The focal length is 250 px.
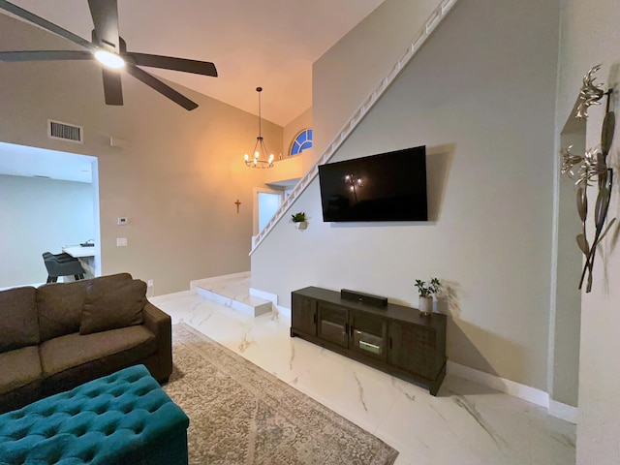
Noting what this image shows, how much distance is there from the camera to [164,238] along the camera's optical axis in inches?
179

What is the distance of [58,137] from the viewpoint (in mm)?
3457

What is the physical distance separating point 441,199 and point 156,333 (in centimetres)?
286

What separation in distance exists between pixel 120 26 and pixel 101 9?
2.47 m

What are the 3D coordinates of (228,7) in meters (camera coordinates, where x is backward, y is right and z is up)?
(-3.29, -1.07, 2.95)

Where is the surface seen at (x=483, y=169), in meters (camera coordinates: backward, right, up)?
(-2.17, 1.50, 0.55)

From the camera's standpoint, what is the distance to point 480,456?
1535mm

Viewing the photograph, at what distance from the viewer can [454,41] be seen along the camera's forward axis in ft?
7.48

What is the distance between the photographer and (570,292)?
69.6 inches

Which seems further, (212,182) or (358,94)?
(212,182)

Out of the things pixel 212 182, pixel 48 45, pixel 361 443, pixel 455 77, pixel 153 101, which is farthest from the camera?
pixel 212 182

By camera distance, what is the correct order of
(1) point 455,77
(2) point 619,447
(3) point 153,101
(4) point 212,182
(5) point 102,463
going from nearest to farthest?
1. (2) point 619,447
2. (5) point 102,463
3. (1) point 455,77
4. (3) point 153,101
5. (4) point 212,182

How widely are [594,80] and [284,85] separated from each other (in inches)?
198

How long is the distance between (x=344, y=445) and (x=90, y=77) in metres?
5.43

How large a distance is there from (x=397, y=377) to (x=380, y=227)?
4.84ft

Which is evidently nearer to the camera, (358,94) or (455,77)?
(455,77)

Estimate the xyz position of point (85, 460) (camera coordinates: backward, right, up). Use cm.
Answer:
(-104, -93, -94)

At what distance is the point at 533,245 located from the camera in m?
1.97

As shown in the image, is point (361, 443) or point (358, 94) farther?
point (358, 94)

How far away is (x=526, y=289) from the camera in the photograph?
2.01m

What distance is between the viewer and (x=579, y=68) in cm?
135

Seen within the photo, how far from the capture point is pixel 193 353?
2.78 metres

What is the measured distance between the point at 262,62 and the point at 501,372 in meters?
5.34
